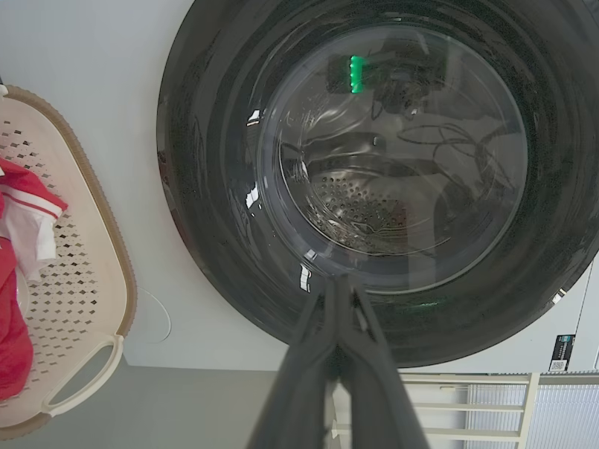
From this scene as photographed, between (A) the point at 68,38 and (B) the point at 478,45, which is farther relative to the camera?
(A) the point at 68,38

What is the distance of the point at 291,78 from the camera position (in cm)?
36.1

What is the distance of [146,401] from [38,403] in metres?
0.340

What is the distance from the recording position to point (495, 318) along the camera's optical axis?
1.223 ft

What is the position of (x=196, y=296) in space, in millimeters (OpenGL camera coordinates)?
(-134, -95, -498)

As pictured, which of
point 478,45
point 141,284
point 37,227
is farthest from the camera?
point 141,284

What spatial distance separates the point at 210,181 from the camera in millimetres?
388

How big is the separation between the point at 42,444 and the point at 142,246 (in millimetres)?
274

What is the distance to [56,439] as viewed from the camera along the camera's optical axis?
495 millimetres

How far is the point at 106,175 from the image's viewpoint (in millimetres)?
448

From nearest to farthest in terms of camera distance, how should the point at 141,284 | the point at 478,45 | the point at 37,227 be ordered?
the point at 478,45 < the point at 37,227 < the point at 141,284

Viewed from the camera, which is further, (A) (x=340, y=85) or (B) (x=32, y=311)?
(B) (x=32, y=311)

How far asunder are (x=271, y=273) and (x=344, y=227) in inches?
3.95

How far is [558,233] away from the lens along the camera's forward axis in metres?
0.323

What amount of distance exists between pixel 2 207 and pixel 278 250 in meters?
0.277

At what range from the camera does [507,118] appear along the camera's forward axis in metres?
0.320

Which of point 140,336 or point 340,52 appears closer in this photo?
point 340,52

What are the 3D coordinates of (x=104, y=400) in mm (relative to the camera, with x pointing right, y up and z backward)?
(-292, -266, -577)

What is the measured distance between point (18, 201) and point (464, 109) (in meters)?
0.450

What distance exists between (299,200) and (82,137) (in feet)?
0.832

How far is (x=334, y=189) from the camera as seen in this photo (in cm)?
41.0

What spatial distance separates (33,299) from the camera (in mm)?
449

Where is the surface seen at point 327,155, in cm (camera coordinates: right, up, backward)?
(3.2, 7.6, -39.6)
